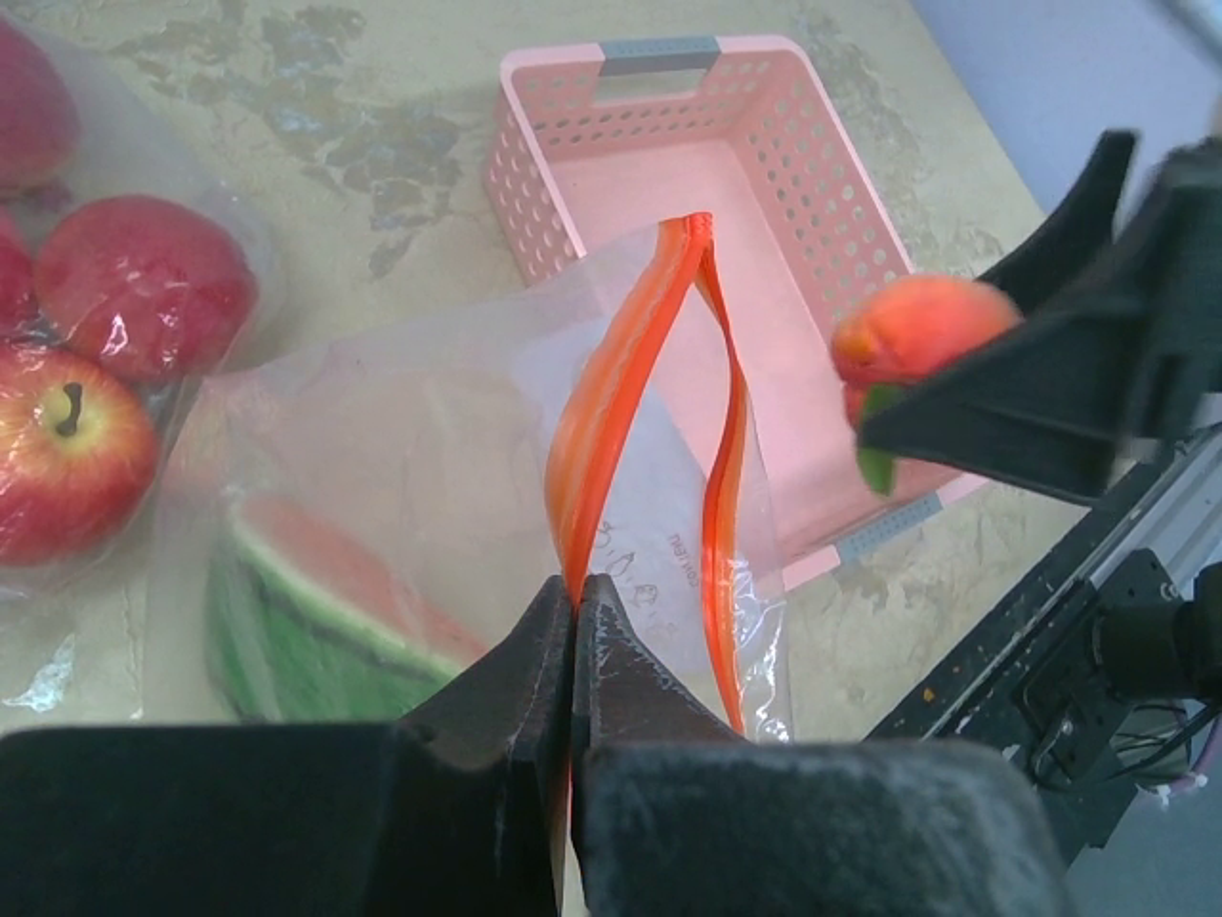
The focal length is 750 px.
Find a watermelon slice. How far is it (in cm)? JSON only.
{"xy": [316, 631], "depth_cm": 28.6}
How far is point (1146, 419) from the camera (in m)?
0.23
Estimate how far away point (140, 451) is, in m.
0.28
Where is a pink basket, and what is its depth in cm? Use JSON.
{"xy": [745, 144], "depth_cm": 50.5}
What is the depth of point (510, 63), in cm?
36.1
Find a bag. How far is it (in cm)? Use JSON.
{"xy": [375, 495], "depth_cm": 35.6}
